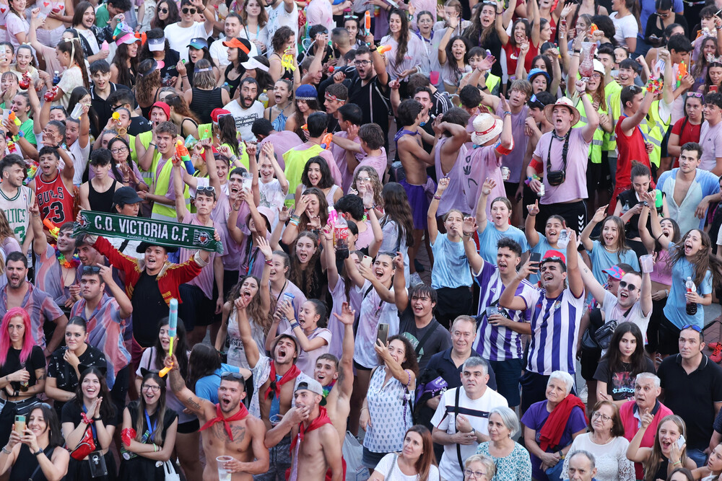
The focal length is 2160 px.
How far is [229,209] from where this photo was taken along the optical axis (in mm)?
19531

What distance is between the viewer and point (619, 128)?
22.0 m

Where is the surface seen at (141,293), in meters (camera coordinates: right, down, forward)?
(-1.82, 0.44, 17.98)

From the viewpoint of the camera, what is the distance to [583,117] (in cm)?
2277

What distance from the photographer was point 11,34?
25031 millimetres

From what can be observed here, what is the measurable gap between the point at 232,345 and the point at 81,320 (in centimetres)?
124

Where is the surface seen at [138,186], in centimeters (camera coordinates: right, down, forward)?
(-214, -52, 2091)

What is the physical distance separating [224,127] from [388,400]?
5.31 meters

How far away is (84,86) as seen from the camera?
76.3ft

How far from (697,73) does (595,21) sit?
5.94ft

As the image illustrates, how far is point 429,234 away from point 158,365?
11.1 feet

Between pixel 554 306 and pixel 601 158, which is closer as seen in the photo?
pixel 554 306

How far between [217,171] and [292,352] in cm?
390

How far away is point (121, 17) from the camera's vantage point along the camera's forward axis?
84.7 ft

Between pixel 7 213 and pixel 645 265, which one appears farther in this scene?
pixel 7 213

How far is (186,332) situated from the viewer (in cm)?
1862

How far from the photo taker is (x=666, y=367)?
53.4 feet

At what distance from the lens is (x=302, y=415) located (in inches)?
595

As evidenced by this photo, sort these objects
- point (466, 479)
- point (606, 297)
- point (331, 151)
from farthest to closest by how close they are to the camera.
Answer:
1. point (331, 151)
2. point (606, 297)
3. point (466, 479)

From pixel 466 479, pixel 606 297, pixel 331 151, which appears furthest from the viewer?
pixel 331 151

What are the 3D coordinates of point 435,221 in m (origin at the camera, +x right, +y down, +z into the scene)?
(0.66, -0.17, 19.16)

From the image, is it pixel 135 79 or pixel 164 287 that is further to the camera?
pixel 135 79

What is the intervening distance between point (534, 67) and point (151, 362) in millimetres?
8320
